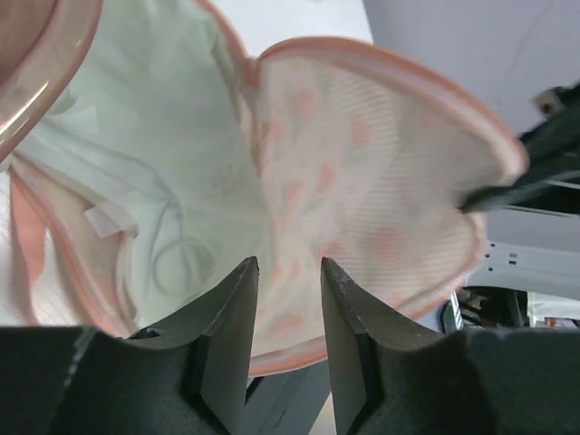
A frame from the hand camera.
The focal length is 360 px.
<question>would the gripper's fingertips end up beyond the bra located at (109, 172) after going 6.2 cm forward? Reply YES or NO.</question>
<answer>NO</answer>
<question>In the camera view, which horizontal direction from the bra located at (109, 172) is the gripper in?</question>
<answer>right</answer>
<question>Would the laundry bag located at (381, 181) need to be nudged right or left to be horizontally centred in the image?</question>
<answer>left</answer>
